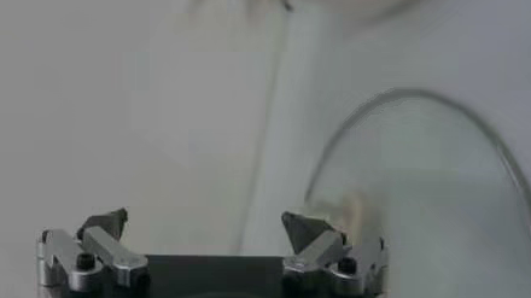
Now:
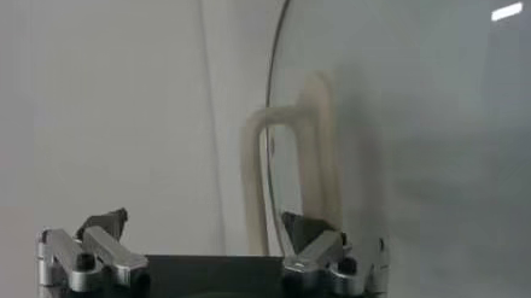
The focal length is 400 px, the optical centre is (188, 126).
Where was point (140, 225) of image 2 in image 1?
[176, 221]
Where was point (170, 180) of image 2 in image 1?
[210, 192]
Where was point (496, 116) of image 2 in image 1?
[454, 249]
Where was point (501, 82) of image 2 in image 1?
[461, 231]
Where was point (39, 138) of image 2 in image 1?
[116, 128]
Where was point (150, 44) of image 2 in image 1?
[225, 77]
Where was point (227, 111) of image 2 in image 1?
[274, 155]
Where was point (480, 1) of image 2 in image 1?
[465, 181]
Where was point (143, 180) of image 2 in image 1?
[188, 186]
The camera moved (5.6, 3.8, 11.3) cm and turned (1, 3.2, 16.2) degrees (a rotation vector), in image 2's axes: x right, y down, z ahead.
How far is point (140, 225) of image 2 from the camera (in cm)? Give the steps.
In image 1: (176, 221)
Lens distortion: small
With the camera's turn undone = (176, 221) rotated by (-1, -3.2, -16.2) degrees = (182, 231)
Shift in x = 182 - 140 = 42 px
Pixels from centre = 182 - 188 = -6 px
Depth = (focal length × move right - pixels from centre × move ahead) / shift = (400 × 5.6 - (-6) × 11.3) / 42 = (2240 - (-67.8)) / 42 = 2307.8 / 42 = 54.9 cm
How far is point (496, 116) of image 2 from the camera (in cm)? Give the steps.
In image 1: (454, 249)
Lens distortion: small
With the camera's turn undone = (454, 249) rotated by (-1, -3.2, -16.2) degrees = (448, 178)
Shift in y = 178 - 116 = 62 px
Pixels from centre = 178 - 126 = 52 px
Depth = (focal length × move down - pixels from centre × move ahead) / shift = (400 × 3.8 - 52 × 11.3) / 62 = (1520 - 587.6) / 62 = 932.4 / 62 = 15.0 cm
